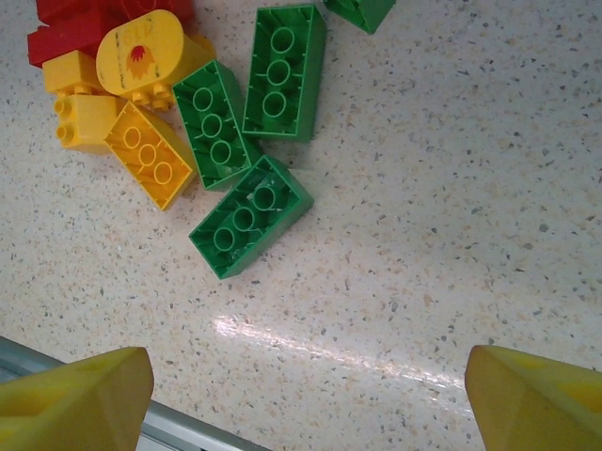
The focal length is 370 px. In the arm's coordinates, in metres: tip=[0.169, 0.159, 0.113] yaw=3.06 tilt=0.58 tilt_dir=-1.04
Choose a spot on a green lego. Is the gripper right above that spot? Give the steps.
Green lego: pixel (210, 101)
Where the gripper would land: (378, 296)
Error right in the image: about -0.090 m
Error up in the image: about 0.109 m
Image right, in the arm's axes = (cos(yaw), sin(yaw)) = (cos(3.06), sin(3.06)) = (-0.997, 0.082)
Image up, in the arm's axes = (-sin(yaw), cos(yaw)) = (-0.082, -0.997)
Move = error right * image right + error up * image up = -0.090 * (-0.997, 0.082) + 0.109 * (-0.082, -0.997) = (0.081, -0.116) m
New position = tip + move = (0.169, 0.159) + (0.081, -0.116) = (0.250, 0.043) m
Length of the move = sqrt(0.081^2 + (-0.116)^2) = 0.141 m
Lined up (within 0.02 m)? 0.141 >= 0.02, so no
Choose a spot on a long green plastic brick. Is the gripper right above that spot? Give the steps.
Long green plastic brick: pixel (268, 199)
Where the gripper would land: (378, 296)
Error right in the image: about -0.055 m
Error up in the image: about 0.051 m
Image right, in the arm's axes = (cos(yaw), sin(yaw)) = (cos(3.06), sin(3.06)) = (-0.997, 0.082)
Image up, in the arm's axes = (-sin(yaw), cos(yaw)) = (-0.082, -0.997)
Move = error right * image right + error up * image up = -0.055 * (-0.997, 0.082) + 0.051 * (-0.082, -0.997) = (0.051, -0.055) m
New position = tip + move = (0.169, 0.159) + (0.051, -0.055) = (0.220, 0.104) m
Length of the move = sqrt(0.051^2 + (-0.055)^2) = 0.075 m
Lined up (within 0.02 m)? 0.075 >= 0.02, so no
